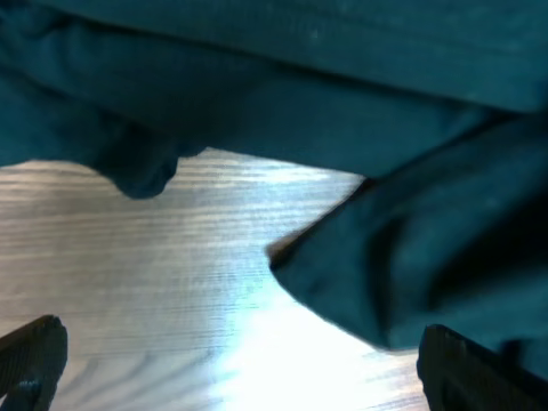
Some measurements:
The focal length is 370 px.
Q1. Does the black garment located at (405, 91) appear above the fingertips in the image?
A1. Yes.

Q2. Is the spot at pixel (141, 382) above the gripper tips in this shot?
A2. No.

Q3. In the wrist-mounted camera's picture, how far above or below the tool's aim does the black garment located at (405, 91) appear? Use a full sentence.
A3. In the wrist camera image, the vertical offset of the black garment located at (405, 91) from the gripper's pointing line is 5.0cm up.

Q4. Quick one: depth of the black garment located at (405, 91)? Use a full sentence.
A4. The depth at the black garment located at (405, 91) is 14.0cm.

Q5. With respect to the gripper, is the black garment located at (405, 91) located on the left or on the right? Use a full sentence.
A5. Relative to the end effector, the black garment located at (405, 91) falls on the right.

